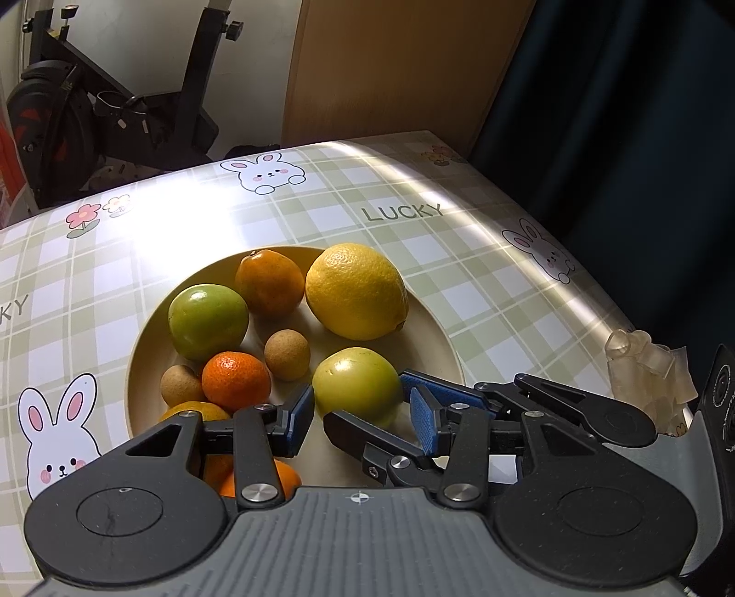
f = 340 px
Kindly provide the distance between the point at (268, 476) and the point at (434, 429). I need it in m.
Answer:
0.057 meters
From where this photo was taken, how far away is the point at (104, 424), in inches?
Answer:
6.1 inches
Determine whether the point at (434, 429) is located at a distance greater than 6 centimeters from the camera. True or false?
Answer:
true
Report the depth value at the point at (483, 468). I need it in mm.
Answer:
68 millimeters
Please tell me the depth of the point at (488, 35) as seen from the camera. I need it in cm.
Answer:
34.2 centimeters
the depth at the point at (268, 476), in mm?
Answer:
68 millimeters
